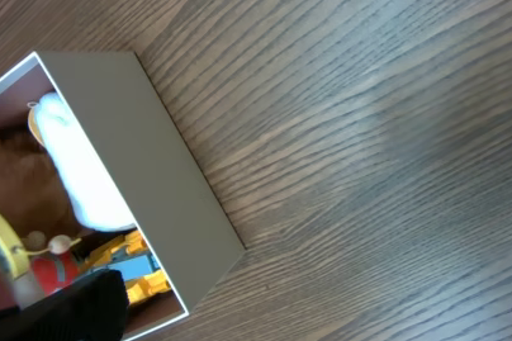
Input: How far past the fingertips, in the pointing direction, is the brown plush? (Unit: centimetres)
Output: 20.0 cm ahead.
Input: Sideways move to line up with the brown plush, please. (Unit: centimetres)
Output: Just about 24.1 cm left.
